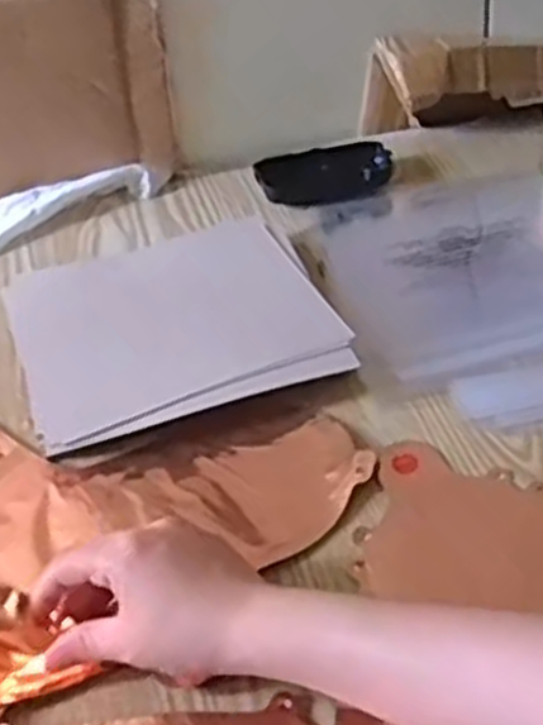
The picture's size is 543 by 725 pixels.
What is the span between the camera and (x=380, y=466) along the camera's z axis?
0.59 meters

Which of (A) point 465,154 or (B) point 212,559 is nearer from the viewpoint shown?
(B) point 212,559

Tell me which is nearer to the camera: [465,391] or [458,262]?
[465,391]

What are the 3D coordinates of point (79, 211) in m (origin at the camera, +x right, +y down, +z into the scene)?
(-0.160, -0.127, 0.851)

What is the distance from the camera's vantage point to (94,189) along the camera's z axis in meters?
0.83

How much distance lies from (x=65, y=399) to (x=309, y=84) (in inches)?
16.33

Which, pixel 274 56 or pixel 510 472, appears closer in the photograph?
pixel 510 472

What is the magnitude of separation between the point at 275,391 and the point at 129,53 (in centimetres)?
32.9

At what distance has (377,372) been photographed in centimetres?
65.3

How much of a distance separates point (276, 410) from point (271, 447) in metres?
0.03

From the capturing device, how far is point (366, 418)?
627 millimetres

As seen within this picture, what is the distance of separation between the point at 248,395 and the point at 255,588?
0.20 meters

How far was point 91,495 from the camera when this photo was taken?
59.3 cm

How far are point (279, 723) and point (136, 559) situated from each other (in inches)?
4.01

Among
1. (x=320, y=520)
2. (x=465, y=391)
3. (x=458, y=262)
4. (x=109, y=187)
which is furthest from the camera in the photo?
(x=109, y=187)

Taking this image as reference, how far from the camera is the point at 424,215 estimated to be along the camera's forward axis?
2.605 ft

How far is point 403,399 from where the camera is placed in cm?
63.7

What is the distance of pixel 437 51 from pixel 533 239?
0.19m

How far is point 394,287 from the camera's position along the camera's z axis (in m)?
0.72

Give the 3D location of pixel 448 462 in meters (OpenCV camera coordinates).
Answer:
(0.106, 0.059, 0.594)

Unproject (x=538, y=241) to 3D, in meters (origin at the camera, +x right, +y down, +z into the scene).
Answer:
(0.213, -0.097, 0.780)

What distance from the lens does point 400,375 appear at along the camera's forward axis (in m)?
0.65

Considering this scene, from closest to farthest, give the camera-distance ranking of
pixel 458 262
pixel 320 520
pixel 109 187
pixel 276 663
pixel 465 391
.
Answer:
1. pixel 276 663
2. pixel 320 520
3. pixel 465 391
4. pixel 458 262
5. pixel 109 187
